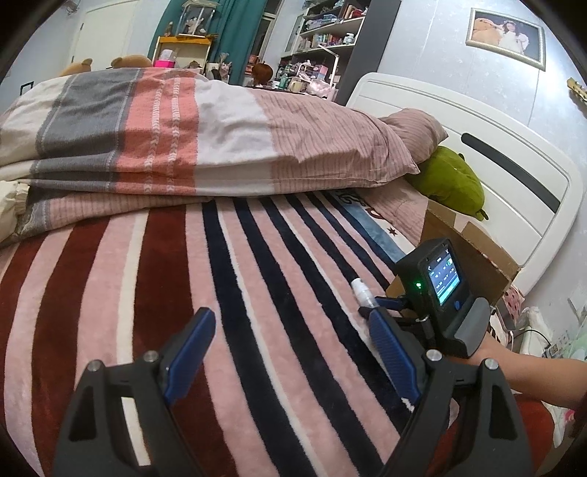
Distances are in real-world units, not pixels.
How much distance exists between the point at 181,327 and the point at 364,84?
163.0cm

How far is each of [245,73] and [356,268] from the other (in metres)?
2.743

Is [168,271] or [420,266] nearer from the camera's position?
[420,266]

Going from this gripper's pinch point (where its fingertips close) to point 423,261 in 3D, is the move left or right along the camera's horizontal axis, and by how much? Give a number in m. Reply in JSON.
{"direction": "right", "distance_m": 0.122}

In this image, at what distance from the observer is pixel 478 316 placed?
16.7 centimetres

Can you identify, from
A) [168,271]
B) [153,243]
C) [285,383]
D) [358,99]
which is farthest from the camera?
[358,99]

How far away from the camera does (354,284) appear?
0.351 m

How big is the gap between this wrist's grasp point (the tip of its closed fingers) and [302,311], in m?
0.169

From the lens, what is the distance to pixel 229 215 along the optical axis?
425 mm

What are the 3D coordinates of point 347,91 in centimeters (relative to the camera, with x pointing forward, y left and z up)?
(125.8, -38.5, 109.9)

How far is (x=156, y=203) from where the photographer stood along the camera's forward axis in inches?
14.18

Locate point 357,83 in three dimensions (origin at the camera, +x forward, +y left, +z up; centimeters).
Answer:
(120.6, -45.4, 114.6)

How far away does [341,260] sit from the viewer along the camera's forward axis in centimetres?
40.9

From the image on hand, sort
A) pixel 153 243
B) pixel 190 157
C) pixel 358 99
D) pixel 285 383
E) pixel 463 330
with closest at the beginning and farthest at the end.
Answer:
pixel 463 330 < pixel 285 383 < pixel 153 243 < pixel 190 157 < pixel 358 99

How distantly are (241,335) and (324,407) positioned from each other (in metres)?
0.122

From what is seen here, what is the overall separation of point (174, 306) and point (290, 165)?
0.368 m

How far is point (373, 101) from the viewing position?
111.1 cm

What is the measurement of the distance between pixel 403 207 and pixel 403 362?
0.607m

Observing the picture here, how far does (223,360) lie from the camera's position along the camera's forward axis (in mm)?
205

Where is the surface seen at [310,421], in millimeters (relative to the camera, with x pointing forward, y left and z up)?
(175, -18, -171)

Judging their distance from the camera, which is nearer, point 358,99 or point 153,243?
point 153,243

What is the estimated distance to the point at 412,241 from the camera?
0.550 metres

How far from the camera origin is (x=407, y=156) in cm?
53.5

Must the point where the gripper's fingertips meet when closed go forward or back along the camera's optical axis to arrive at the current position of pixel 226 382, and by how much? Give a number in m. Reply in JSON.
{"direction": "forward", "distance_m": 0.056}

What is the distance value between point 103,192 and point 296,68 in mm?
2239

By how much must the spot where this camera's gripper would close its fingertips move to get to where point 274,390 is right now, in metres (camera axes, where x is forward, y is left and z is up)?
(0.065, 0.017, -0.109)
